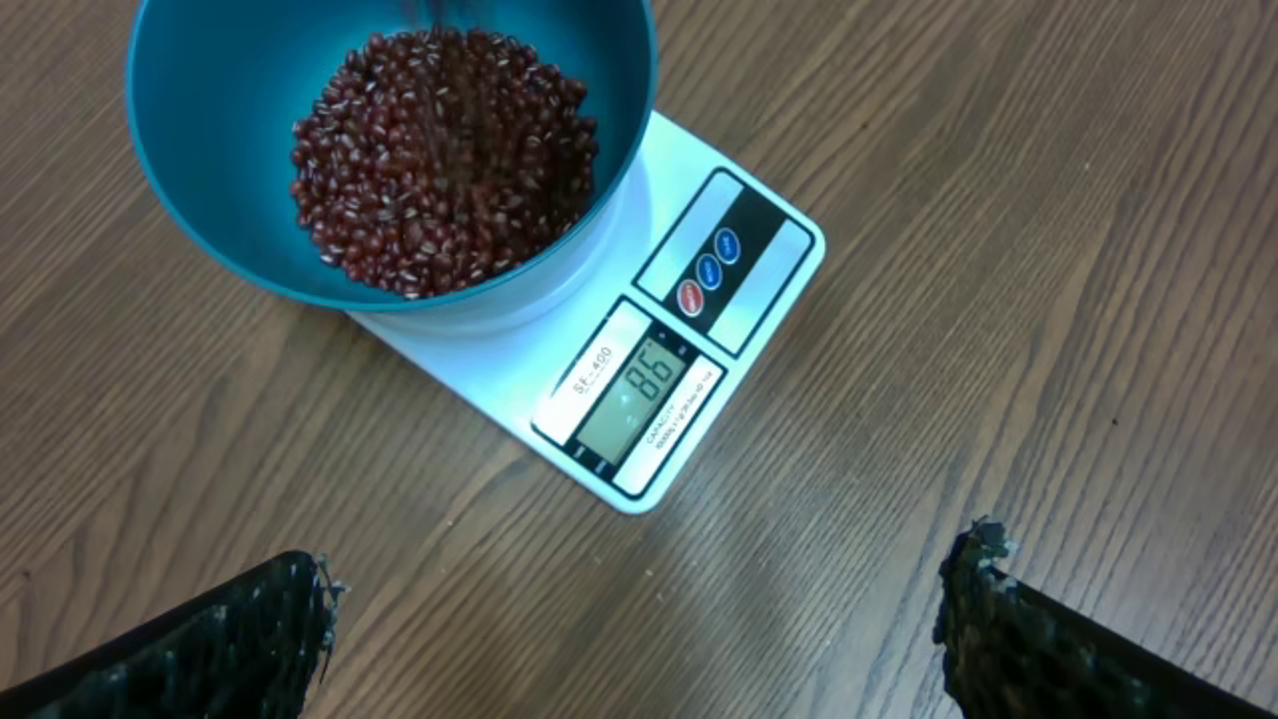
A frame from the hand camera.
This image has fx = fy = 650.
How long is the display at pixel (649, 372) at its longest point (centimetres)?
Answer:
5.1 cm.
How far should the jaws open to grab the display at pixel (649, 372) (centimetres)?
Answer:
2.0 cm.
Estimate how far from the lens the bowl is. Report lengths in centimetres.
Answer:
23.2 cm.
